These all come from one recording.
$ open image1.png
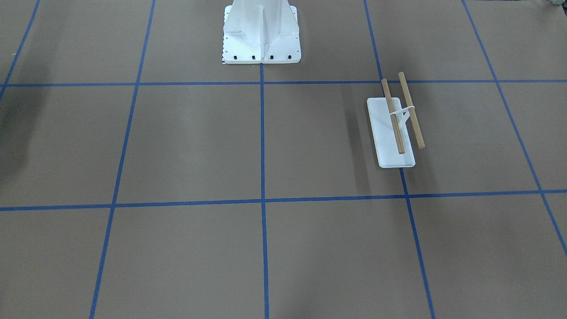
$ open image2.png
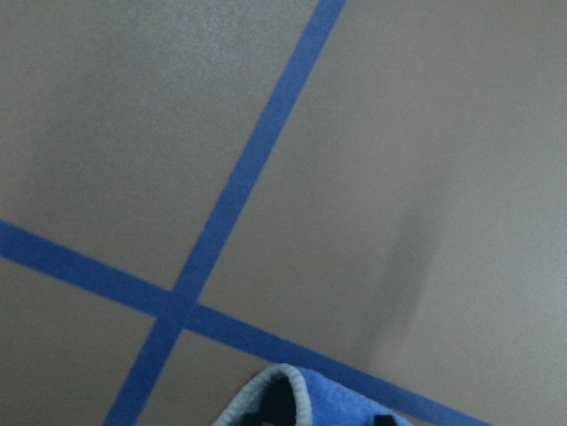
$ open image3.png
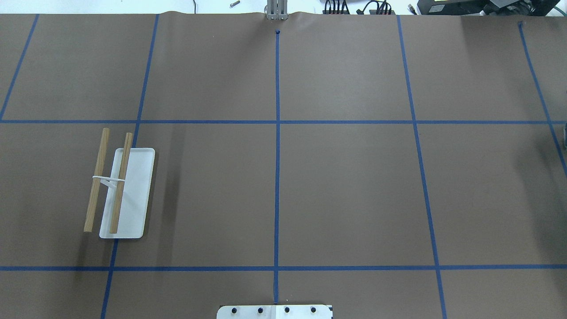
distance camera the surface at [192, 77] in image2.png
5.7 in
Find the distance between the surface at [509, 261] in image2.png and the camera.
8.3 in
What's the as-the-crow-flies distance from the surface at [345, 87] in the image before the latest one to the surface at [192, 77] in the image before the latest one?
2.5 in
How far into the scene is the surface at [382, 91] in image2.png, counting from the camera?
7.0 in
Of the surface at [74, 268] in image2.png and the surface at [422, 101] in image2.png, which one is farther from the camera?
The surface at [422, 101] in image2.png
